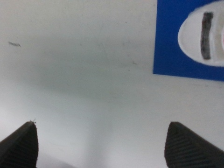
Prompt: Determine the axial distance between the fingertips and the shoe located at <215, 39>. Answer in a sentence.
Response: The gripper's remaining advance to be level with the shoe located at <215, 39> is 3.9in.

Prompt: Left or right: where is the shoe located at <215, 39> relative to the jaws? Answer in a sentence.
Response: The shoe located at <215, 39> is positioned to the gripper's right.

